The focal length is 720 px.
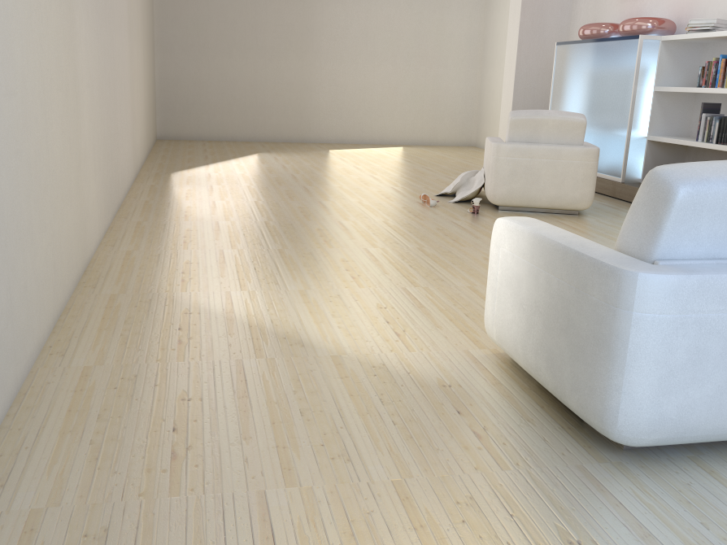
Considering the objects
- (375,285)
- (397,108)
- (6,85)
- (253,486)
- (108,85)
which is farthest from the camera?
(397,108)

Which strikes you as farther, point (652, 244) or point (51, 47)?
point (51, 47)

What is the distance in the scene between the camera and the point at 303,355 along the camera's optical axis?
9.09ft

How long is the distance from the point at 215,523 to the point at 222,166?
7058 mm

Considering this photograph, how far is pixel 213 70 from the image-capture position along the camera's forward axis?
1134cm

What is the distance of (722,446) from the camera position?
2.21m

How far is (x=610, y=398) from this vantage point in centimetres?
204

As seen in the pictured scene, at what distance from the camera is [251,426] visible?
220 cm

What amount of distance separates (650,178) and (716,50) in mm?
5650

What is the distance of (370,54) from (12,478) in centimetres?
1083

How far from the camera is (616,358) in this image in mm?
2002

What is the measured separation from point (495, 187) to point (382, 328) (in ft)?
10.8

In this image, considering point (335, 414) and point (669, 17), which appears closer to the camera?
point (335, 414)

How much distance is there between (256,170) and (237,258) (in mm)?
4143

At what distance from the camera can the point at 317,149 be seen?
10.9m

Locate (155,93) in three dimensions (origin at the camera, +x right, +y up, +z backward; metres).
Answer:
(-3.25, 2.81, -11.20)

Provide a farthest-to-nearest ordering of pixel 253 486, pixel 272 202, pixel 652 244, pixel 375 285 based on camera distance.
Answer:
pixel 272 202
pixel 375 285
pixel 652 244
pixel 253 486

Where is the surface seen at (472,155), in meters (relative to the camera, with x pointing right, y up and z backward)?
(1.65, 1.77, -10.95)

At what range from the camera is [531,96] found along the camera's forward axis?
31.1 ft

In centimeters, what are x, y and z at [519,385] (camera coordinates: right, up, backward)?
(55, -40, -259)

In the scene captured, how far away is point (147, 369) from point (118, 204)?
10.6 ft

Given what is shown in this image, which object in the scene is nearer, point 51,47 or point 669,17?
point 51,47

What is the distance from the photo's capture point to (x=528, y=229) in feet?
8.06
